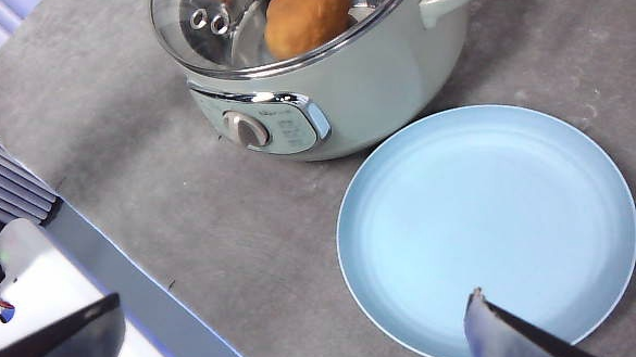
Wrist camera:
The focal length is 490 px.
Q: How far would the fingers have to move in a straight line to touch the plate at (x=497, y=198)? (Unit: cm) Answer in JSON.
A: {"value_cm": 28.6}
Q: Lateral shift needed to align the end effector with the orange-brown potato at (x=308, y=12)? (Unit: cm) Answer in JSON. Use signs: + is right.
A: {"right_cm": 1.0}
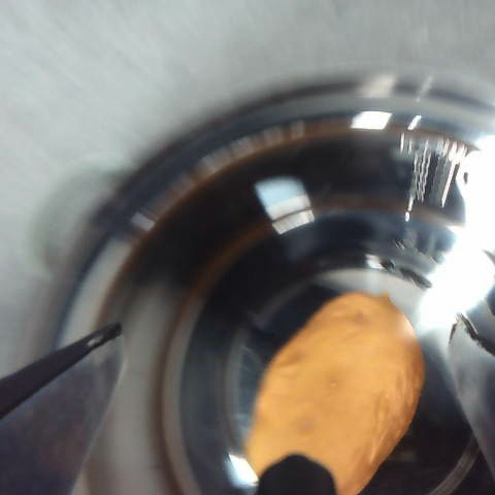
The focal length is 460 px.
Q: How far would the fingers have to move in a straight line to touch the potato at (x=336, y=401)? (Unit: cm) Answer in JSON.
A: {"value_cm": 5.6}
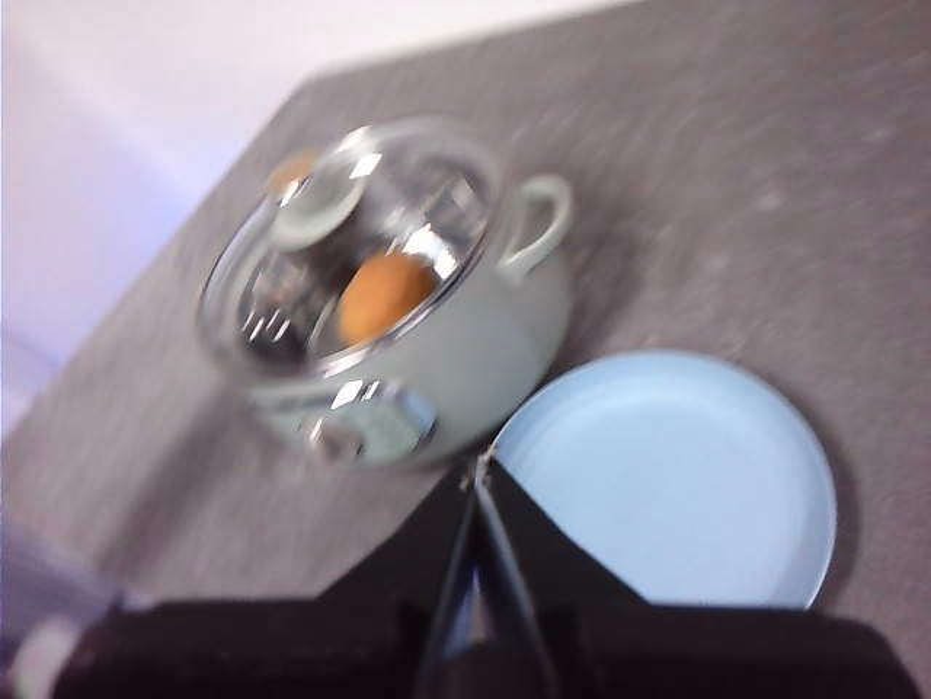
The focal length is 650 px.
Q: How far would the fingers have to move in a straight line to touch the plate at (x=671, y=462)? (Unit: cm) Answer in JSON.
A: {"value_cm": 28.4}
